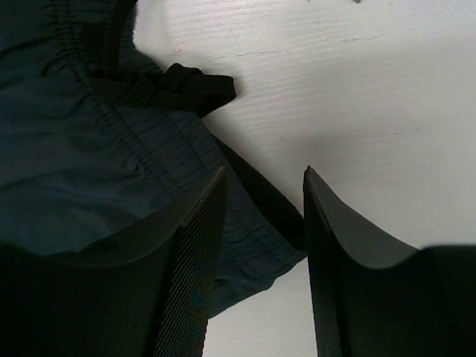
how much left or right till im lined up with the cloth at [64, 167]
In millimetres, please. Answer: The side offset from the fingertips to the cloth at [64, 167] works out to 119 millimetres to the left.
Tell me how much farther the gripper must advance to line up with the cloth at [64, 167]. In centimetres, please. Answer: Counting only the direction the gripper points, the cloth at [64, 167] is ahead of the jaw tips by 4.4 centimetres.
